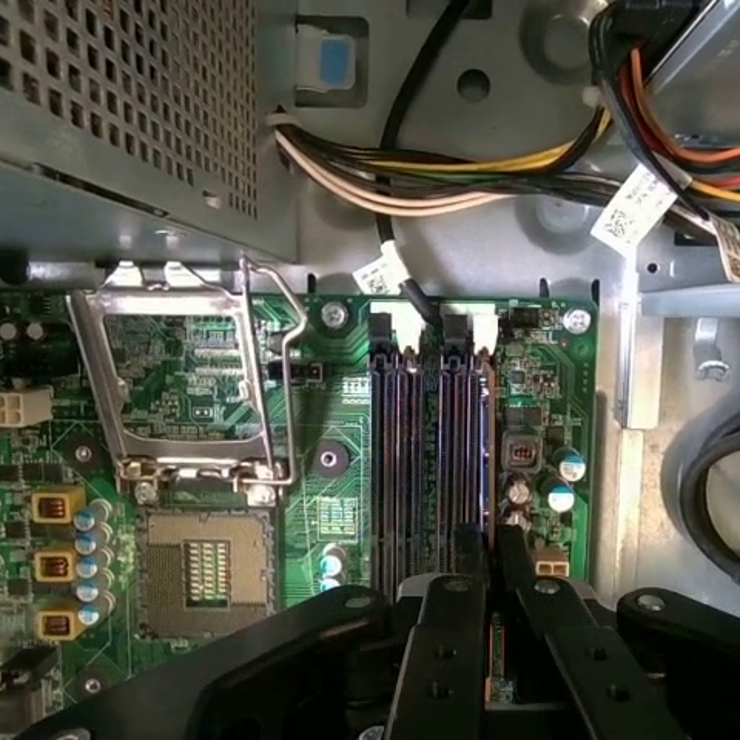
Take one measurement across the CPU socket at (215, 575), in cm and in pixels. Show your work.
True span ≈ 4.1 cm
Edge pixels: (141, 575), (273, 575)
Span in the image = 273 − 141 = 132 px
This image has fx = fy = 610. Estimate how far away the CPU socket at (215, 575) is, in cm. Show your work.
Depth = focal length × true span ÷ span in the image = 610 × 4.1 ÷ 132 = 18.9 cm
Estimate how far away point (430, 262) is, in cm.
18.9
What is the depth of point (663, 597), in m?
0.112
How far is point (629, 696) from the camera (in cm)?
7.8
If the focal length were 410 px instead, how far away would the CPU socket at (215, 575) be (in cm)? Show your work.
Depth = focal length × true span ÷ span in the image = 410 × 4.1 ÷ 132 = 12.7 cm
